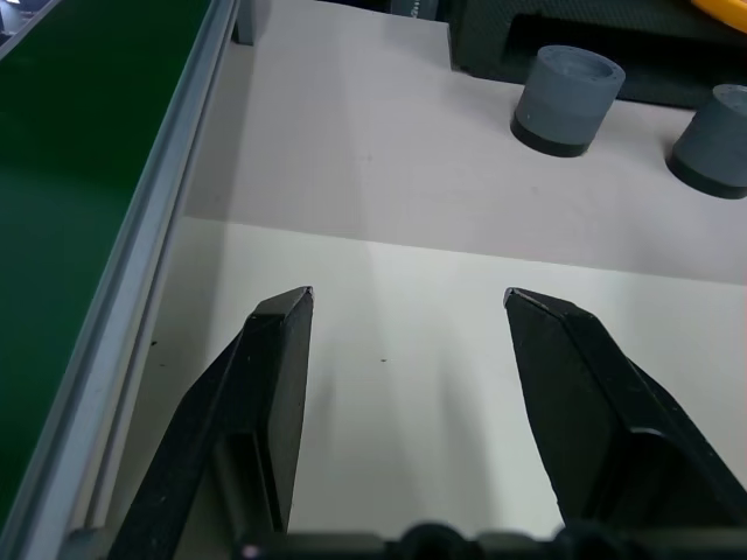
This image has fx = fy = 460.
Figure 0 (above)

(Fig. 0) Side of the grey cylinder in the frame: right.
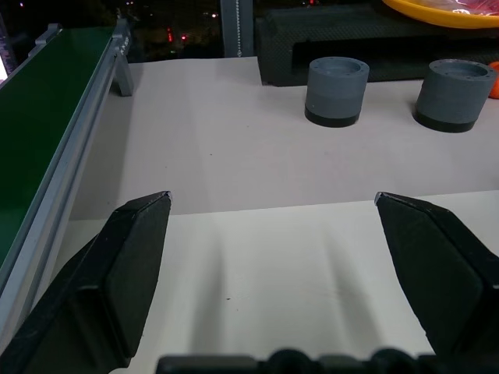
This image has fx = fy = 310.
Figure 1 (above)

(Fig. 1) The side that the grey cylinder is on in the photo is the right.
